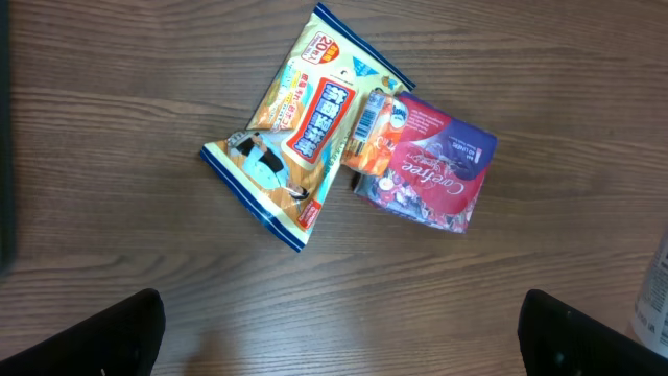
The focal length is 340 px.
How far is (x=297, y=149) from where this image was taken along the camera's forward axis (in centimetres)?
35.1

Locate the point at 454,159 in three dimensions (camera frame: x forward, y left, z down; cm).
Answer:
(36.4, -12.8, -3.2)

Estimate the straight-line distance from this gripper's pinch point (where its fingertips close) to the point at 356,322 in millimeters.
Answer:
347

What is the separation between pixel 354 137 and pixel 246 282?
204mm

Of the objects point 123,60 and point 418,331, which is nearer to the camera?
point 123,60

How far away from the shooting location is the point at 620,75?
0.480 m

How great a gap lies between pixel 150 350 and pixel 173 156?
0.973 ft

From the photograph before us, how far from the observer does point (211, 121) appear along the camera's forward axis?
1.173 ft

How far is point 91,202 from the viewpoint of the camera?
338 millimetres

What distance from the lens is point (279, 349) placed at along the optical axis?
39.7 cm

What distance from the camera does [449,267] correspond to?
0.440 m

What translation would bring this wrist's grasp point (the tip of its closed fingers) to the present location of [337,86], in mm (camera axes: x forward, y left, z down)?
(248, -4, -137)

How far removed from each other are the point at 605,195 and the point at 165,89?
1.963 feet

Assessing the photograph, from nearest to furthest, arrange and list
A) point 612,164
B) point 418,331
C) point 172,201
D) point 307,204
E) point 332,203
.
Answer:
point 307,204 → point 172,201 → point 332,203 → point 418,331 → point 612,164

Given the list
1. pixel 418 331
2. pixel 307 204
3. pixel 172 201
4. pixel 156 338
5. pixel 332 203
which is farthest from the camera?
pixel 418 331

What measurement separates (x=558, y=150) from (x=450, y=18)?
236 mm

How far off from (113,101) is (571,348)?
0.397m

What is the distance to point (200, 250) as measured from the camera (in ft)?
1.202

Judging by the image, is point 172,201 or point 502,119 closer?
point 172,201

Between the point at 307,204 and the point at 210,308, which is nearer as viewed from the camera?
the point at 307,204

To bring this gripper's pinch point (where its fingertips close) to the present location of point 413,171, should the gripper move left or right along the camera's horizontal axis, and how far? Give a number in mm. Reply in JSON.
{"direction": "right", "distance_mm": 83}

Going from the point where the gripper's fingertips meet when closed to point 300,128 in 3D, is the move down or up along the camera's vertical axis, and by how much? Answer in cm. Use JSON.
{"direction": "up", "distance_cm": 9.7}

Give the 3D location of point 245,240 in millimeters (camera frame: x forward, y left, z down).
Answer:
(377, 99, 58)

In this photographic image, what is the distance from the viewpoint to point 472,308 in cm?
45.3

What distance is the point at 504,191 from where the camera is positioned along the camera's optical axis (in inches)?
17.69

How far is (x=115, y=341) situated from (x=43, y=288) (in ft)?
1.176

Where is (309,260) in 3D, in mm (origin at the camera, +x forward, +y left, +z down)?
(396, 30, 84)
